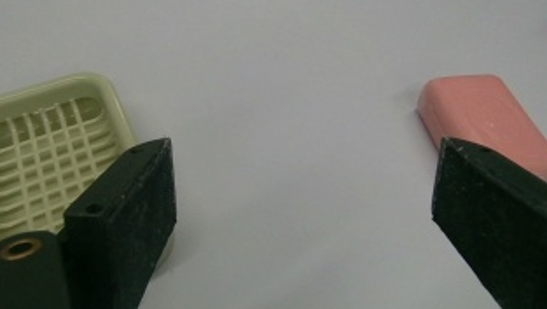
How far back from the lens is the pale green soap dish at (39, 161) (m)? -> 0.202
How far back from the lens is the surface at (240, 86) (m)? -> 0.267
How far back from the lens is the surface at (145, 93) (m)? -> 0.259
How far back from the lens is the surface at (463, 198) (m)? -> 0.088
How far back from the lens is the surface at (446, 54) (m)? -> 0.300
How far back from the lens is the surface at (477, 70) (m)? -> 0.291
